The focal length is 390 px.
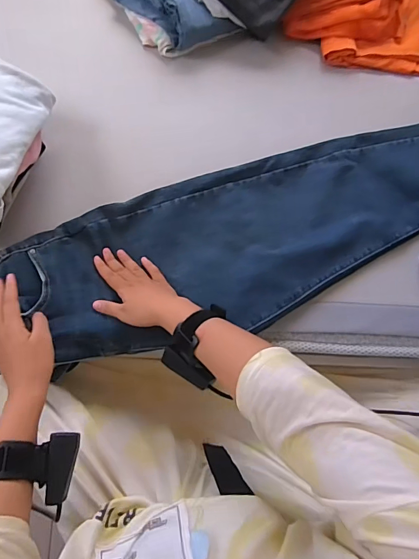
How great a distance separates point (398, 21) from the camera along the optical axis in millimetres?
809

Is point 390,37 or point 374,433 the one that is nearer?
point 374,433

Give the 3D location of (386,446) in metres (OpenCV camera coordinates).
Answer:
(0.125, 0.121, 0.312)

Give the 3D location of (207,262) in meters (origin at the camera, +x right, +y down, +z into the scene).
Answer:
(-0.010, -0.030, 0.628)

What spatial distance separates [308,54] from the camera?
2.564ft

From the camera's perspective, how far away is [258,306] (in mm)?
605

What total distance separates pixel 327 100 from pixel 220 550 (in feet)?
2.459

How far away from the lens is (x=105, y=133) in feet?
2.151

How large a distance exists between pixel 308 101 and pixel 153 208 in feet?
1.248

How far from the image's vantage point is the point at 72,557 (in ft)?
1.208

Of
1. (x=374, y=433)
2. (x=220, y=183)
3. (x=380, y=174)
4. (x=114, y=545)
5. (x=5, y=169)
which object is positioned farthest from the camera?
(x=380, y=174)

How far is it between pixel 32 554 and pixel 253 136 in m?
0.704

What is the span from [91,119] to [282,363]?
1.688ft

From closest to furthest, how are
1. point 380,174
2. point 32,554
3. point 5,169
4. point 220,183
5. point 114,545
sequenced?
point 32,554, point 114,545, point 5,169, point 220,183, point 380,174

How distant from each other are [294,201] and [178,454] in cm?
43.5

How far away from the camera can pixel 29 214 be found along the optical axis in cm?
63.3

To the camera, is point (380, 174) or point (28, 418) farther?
point (380, 174)

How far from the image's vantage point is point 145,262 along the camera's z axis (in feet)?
1.967

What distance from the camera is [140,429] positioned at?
21.47 inches

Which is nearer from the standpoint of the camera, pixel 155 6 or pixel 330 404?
pixel 330 404

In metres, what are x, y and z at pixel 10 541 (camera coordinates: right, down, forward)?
(-0.186, 0.241, 0.342)

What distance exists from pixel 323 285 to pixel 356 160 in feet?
0.807

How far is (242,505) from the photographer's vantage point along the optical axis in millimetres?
409
